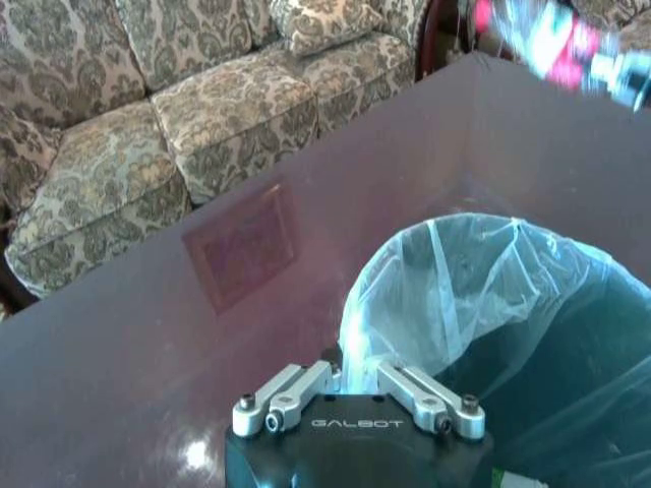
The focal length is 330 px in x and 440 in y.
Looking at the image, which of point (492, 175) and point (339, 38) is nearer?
point (492, 175)

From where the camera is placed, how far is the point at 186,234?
2.634ft

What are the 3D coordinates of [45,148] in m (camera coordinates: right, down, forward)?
(-1.012, -0.261, 1.179)

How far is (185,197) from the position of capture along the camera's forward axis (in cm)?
116.3

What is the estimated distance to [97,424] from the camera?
0.53 metres

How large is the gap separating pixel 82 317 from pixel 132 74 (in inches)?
41.79

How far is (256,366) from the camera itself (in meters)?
0.55

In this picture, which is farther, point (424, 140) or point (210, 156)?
point (210, 156)

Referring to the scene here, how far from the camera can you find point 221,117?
1.19 m

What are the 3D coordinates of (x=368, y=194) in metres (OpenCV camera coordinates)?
(0.096, -0.093, 0.790)

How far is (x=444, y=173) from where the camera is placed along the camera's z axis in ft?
2.62

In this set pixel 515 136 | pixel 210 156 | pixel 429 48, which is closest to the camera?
pixel 515 136

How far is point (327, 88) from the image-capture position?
132.3 cm

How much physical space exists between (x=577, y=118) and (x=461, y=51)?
0.91 meters

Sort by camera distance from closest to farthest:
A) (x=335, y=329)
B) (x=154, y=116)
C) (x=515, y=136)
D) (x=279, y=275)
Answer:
(x=335, y=329), (x=279, y=275), (x=515, y=136), (x=154, y=116)

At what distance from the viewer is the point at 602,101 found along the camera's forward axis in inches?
35.21

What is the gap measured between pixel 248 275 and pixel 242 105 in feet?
2.33

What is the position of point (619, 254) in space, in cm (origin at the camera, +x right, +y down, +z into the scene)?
(51.6, 1.1, 57.9)

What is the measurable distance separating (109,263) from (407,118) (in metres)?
0.84

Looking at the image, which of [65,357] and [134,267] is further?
[134,267]

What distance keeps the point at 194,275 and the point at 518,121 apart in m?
0.88

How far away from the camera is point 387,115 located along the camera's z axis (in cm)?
101.8

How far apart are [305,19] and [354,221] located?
97.7 cm
